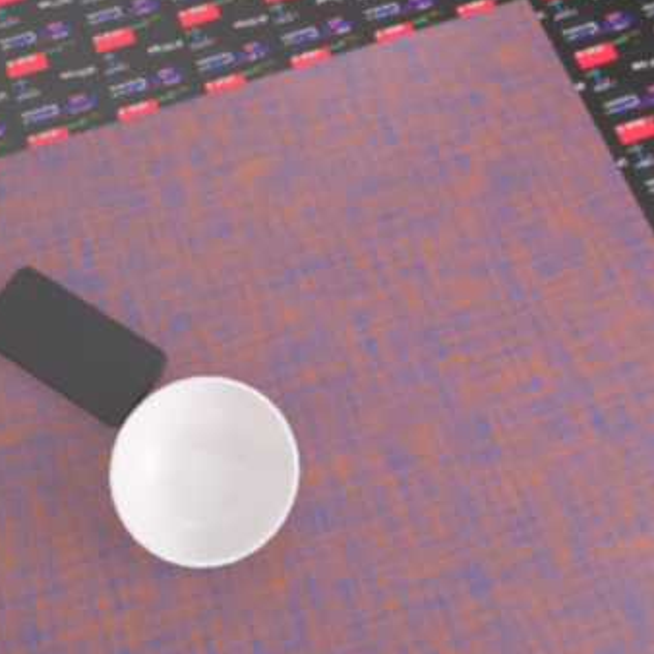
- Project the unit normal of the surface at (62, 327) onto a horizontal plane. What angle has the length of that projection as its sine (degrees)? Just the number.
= 0
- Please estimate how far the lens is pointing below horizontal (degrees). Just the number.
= 72
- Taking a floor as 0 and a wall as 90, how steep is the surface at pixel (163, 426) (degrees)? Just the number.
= 46
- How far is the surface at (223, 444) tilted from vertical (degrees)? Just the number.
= 88
